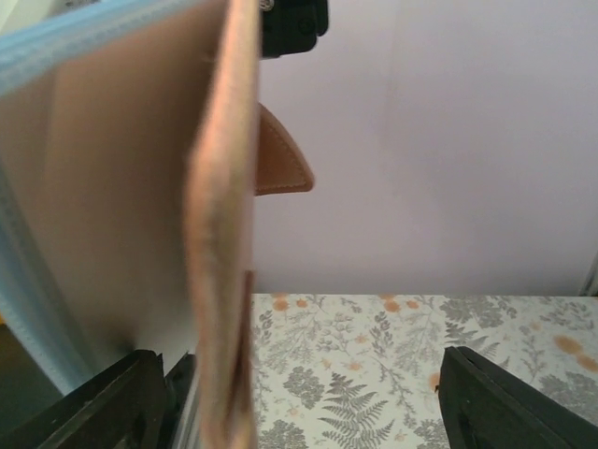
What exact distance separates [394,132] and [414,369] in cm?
37.5

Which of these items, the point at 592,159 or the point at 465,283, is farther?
the point at 465,283

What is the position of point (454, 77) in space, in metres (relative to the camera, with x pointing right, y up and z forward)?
(0.237, 0.225, 0.612)

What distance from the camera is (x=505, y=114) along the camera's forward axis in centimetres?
63.7

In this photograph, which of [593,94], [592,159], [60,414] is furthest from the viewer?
[592,159]

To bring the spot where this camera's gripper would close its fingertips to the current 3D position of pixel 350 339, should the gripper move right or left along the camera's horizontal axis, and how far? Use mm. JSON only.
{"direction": "right", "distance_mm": 84}

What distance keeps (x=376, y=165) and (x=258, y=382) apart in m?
0.397

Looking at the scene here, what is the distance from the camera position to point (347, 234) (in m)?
0.753

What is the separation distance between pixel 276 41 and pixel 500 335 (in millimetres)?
665

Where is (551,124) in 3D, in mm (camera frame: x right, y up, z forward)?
(406, 160, 642)

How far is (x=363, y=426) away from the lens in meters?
0.531

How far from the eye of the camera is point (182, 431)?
0.517 meters

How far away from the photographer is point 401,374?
602 mm

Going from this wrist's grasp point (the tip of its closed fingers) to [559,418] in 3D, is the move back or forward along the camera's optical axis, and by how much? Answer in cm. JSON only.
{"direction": "back", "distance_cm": 3.6}

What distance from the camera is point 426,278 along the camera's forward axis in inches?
31.30

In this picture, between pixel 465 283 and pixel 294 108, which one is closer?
pixel 294 108

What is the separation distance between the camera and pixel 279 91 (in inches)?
24.82

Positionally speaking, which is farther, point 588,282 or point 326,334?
point 588,282

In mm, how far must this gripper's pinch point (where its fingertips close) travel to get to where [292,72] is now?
586

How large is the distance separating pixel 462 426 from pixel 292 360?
56.7 centimetres

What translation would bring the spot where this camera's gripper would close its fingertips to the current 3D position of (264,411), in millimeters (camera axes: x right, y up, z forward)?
(-49, -223, 455)

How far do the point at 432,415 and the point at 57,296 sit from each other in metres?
0.572

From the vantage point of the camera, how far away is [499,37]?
1.916ft

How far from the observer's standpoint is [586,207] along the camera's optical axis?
0.709m

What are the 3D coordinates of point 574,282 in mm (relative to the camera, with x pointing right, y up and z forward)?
(544, -116, 788)

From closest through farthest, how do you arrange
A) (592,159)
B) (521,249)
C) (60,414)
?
(60,414) → (592,159) → (521,249)

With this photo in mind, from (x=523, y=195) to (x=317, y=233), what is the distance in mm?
371
